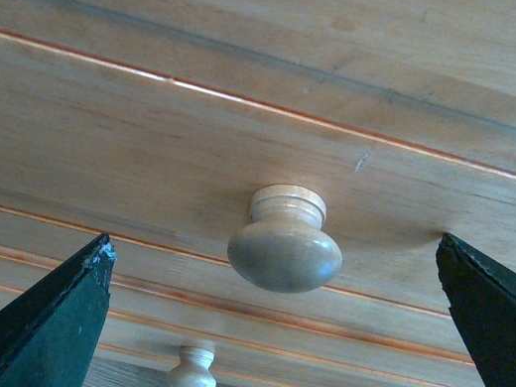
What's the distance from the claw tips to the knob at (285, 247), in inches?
0.8in.
